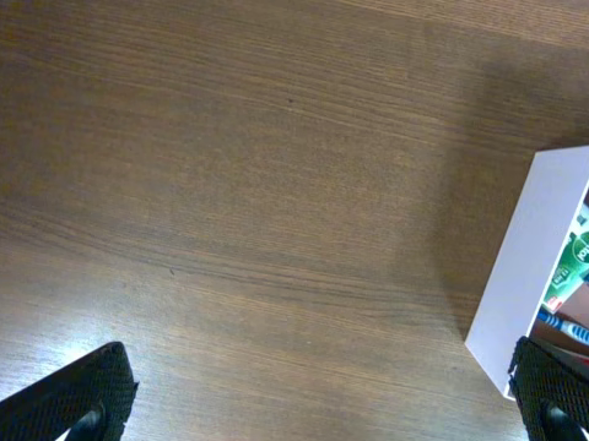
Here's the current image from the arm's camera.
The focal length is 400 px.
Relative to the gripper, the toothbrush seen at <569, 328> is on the right.
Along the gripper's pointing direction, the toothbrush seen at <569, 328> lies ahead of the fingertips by 20.9 cm.
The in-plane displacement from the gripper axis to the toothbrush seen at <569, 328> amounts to 21.9 cm to the right and 17.3 cm down.
